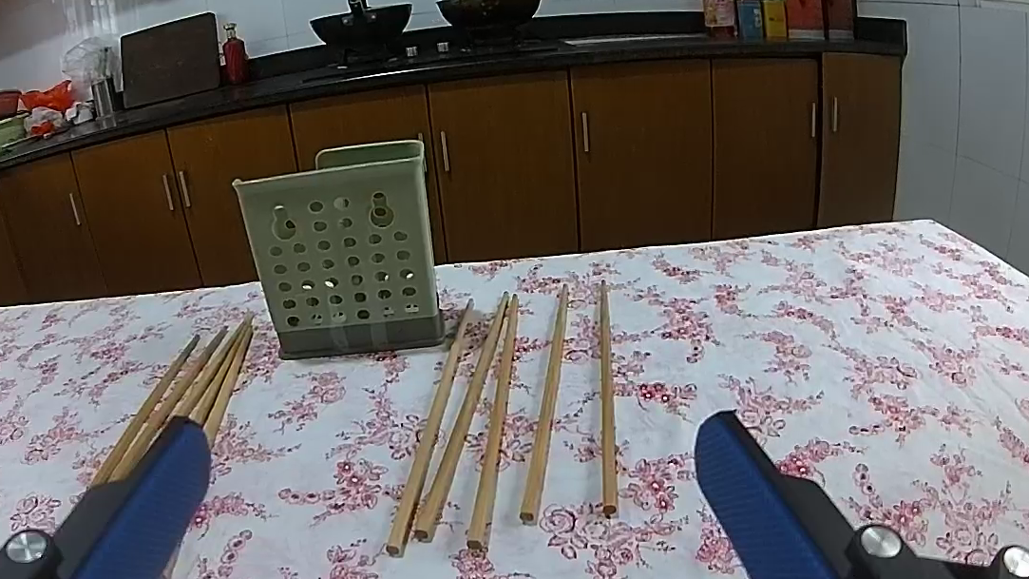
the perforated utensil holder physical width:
12.8 centimeters
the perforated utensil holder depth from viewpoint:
40.0 centimeters
